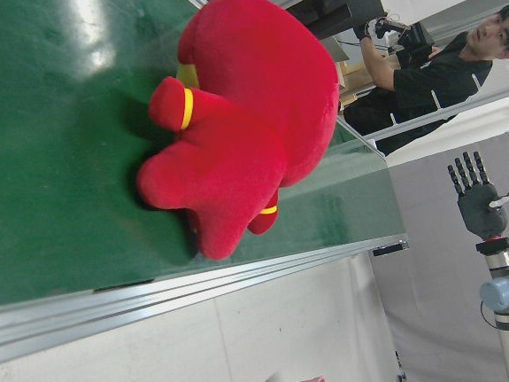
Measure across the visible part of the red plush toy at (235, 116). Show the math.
Actual span ≈ 14.4 cm
Edges: (167, 208), (303, 25)
Span in the image = √((303 − 167)² + (208 − 25)²) = 228 px
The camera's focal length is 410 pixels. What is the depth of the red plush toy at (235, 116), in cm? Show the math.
Distance = focal length × actual span ÷ span in the image = 410 × 14.4 ÷ 228 = 25.9 cm
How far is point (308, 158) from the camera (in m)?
0.27
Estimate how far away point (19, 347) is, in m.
0.16
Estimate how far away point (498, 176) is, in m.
1.48
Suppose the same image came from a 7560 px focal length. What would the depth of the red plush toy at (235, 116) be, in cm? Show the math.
Distance = focal length × actual span ÷ span in the image = 7560 × 14.4 ÷ 228 = 477.5 cm
